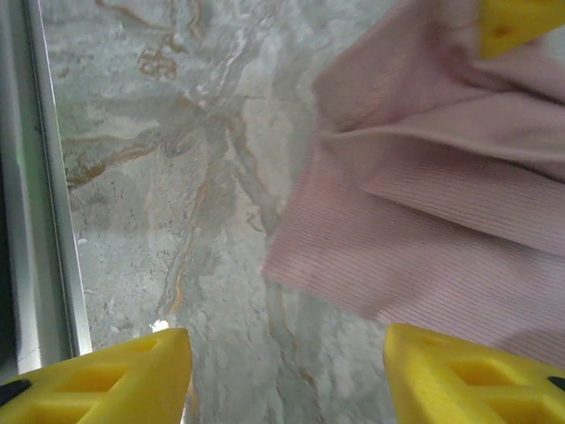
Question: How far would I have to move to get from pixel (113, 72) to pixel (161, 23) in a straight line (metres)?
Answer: 0.037

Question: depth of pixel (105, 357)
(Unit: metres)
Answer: 0.074

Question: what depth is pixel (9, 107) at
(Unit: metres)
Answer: 0.168

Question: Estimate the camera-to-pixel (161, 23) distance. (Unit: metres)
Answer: 0.180

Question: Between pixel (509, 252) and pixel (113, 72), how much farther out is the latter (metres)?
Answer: 0.041

